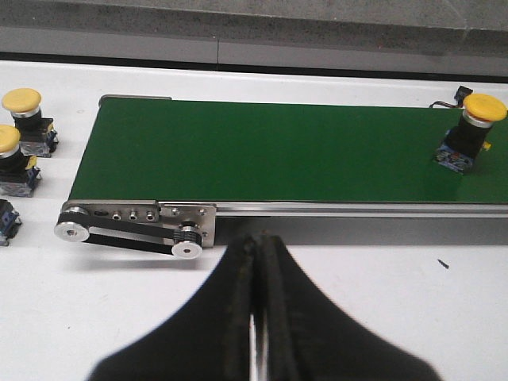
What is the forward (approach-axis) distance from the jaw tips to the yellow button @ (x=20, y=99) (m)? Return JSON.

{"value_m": 0.323}

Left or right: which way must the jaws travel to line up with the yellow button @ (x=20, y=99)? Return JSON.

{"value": "left"}

